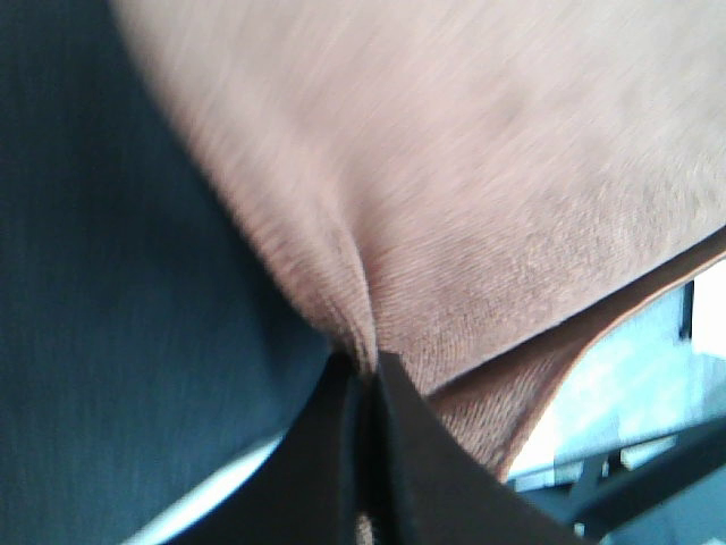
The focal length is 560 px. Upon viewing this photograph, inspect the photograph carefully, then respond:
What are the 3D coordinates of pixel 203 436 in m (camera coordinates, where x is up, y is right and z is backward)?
(-0.055, -0.046, -0.165)

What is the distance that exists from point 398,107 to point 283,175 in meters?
0.049

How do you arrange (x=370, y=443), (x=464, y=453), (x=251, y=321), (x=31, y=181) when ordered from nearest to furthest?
(x=464, y=453), (x=370, y=443), (x=31, y=181), (x=251, y=321)

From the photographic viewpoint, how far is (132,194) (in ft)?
0.466

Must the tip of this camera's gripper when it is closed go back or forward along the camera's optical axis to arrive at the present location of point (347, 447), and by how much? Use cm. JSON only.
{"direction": "back", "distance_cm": 3.8}

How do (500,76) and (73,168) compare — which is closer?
(73,168)

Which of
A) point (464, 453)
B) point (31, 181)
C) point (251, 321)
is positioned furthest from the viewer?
point (251, 321)

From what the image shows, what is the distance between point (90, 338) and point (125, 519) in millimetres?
54

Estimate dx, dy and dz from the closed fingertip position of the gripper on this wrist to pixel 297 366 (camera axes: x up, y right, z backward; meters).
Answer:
(-0.006, -0.020, -0.058)

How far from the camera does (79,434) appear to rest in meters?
0.146

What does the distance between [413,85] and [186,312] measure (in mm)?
101

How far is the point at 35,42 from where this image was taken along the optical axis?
0.412 ft

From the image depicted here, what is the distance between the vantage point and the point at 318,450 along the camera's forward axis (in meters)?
0.080

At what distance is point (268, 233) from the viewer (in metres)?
0.158

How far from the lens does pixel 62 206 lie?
13.4 cm

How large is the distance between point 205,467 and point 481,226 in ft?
0.396

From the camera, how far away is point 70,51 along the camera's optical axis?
129mm

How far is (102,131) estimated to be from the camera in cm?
13.6

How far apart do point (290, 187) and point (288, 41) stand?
0.136ft

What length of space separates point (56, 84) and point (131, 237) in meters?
0.039

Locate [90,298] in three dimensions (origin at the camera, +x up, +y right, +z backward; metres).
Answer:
(-0.013, -0.068, -0.141)

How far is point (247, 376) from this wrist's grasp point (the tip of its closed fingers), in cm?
6.0

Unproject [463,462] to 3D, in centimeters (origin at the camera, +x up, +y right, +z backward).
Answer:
(-3.0, 1.4, -7.7)

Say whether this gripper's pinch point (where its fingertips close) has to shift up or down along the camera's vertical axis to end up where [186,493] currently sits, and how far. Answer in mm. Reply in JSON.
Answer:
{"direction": "down", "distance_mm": 40}

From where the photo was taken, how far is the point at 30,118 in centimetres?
12.7

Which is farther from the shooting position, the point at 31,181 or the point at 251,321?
the point at 251,321

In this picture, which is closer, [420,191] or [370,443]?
[370,443]
